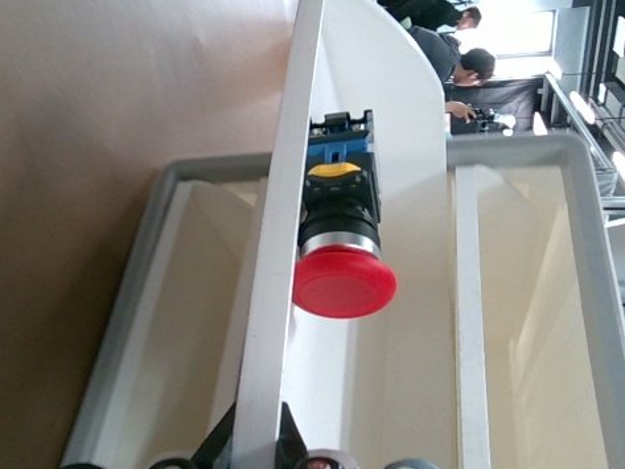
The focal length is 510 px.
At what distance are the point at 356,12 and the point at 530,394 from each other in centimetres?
29.6

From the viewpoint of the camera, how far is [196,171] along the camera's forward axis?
1.200 feet

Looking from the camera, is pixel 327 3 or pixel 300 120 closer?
pixel 300 120

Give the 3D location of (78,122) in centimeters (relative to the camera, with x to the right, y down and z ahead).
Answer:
(-13.5, -6.5, 28.9)

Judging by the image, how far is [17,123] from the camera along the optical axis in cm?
24.7

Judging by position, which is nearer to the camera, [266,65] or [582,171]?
[582,171]

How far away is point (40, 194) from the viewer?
0.261 m

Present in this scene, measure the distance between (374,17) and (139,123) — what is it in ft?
0.601

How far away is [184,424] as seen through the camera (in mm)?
325

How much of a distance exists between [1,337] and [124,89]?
17.5 cm

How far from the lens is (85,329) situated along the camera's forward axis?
29.5cm

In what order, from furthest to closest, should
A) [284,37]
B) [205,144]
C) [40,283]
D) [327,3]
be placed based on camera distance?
[284,37], [205,144], [40,283], [327,3]

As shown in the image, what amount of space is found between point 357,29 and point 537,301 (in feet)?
0.854

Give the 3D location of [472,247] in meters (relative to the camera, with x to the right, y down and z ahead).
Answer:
(0.091, 0.008, 0.296)

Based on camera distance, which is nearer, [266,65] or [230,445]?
[230,445]

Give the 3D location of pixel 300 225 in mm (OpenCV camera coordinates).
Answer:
(-4, -3, 177)

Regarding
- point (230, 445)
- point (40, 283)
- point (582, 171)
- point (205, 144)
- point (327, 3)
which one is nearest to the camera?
point (230, 445)

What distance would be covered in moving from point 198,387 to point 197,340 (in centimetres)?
3.2

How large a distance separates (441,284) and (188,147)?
234 mm

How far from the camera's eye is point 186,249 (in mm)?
359

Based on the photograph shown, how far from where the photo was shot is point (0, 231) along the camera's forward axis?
0.776ft

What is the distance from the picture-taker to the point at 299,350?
0.231 metres

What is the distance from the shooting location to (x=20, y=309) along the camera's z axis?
0.248m
